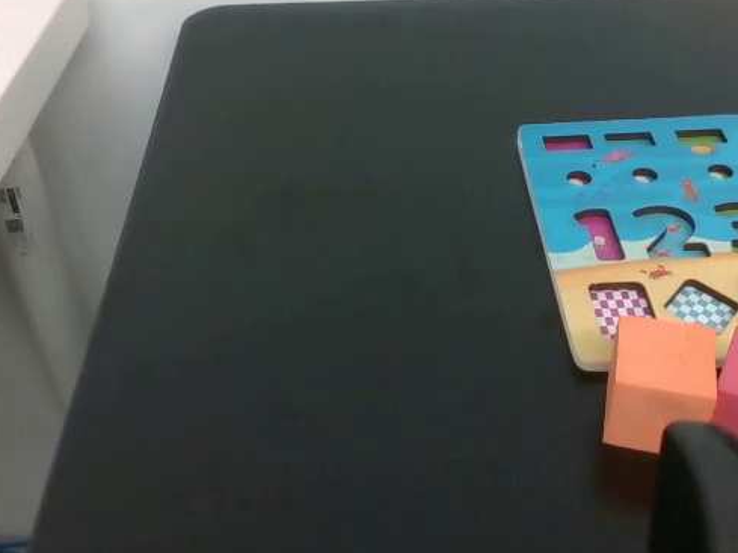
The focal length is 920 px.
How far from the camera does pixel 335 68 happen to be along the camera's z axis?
570 mm

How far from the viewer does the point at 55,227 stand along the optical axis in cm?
67.3

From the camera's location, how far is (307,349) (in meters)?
0.385

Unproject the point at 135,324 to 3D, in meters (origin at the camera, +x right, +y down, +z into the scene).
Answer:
(-0.101, 0.020, 0.398)

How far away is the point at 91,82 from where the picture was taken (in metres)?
0.685

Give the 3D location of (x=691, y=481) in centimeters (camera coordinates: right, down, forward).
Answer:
(3.5, 2.2, 10.0)

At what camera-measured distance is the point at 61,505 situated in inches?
12.96

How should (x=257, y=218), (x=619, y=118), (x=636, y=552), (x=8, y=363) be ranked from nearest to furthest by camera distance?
(x=636, y=552) → (x=257, y=218) → (x=619, y=118) → (x=8, y=363)

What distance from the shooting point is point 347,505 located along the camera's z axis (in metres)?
0.327

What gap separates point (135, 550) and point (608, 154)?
31.1 centimetres

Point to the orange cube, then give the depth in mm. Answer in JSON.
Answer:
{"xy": [663, 383], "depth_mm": 326}

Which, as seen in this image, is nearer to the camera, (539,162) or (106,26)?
(539,162)

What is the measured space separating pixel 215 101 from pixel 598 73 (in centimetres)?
23.2

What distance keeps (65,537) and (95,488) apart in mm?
20

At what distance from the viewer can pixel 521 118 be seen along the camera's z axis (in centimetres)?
52.0

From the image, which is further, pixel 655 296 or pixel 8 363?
pixel 8 363

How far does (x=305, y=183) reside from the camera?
1.562 ft

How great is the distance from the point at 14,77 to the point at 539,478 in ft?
1.236
